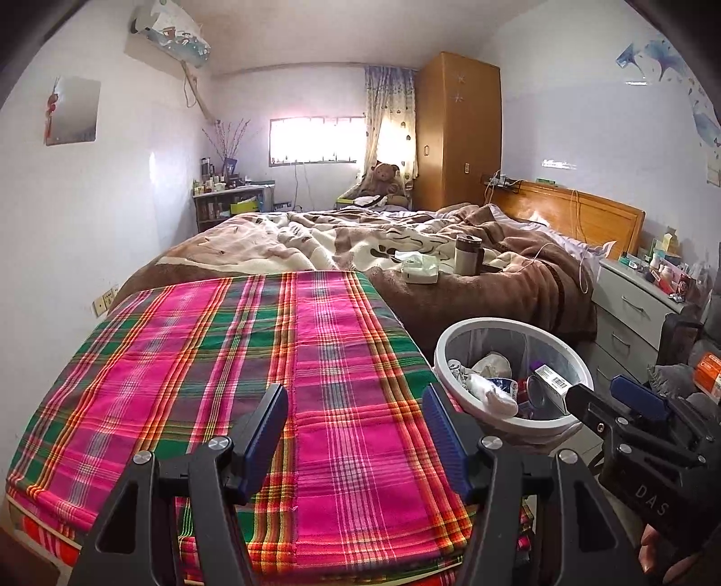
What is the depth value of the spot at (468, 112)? 1640 mm.
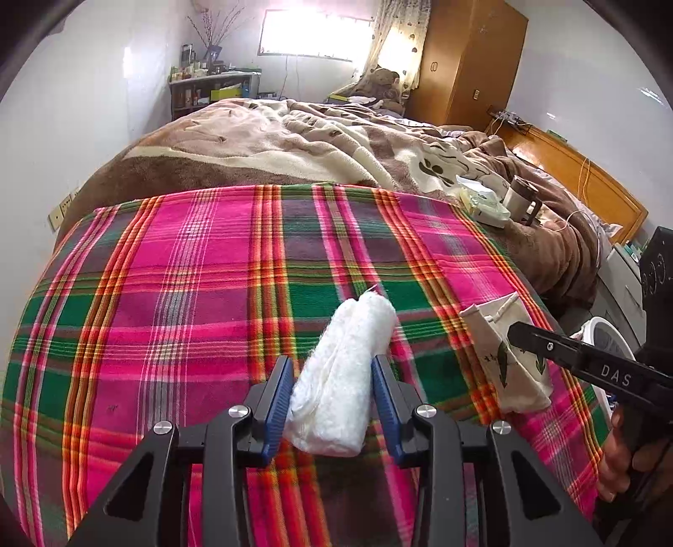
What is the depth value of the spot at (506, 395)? 138 mm.
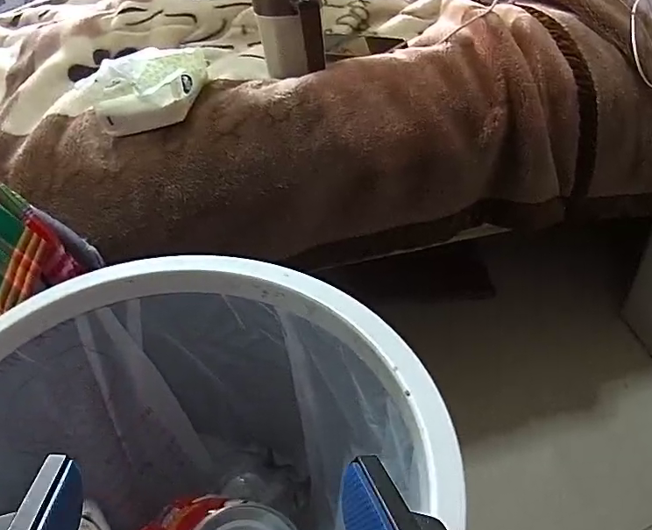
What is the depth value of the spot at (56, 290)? 241 mm.
